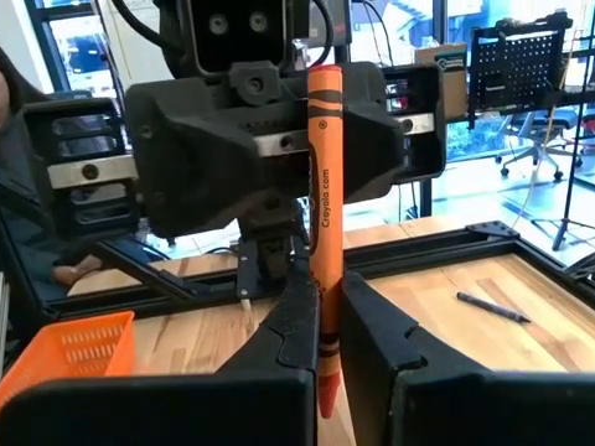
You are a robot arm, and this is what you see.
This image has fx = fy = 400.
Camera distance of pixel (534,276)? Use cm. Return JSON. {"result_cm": 55.5}
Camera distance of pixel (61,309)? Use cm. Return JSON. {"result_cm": 60.8}
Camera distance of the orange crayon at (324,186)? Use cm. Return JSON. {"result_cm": 9.6}
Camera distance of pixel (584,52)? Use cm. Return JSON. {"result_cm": 240.9}
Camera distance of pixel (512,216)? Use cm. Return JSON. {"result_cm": 278.4}
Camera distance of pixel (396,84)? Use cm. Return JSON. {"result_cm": 19.7}
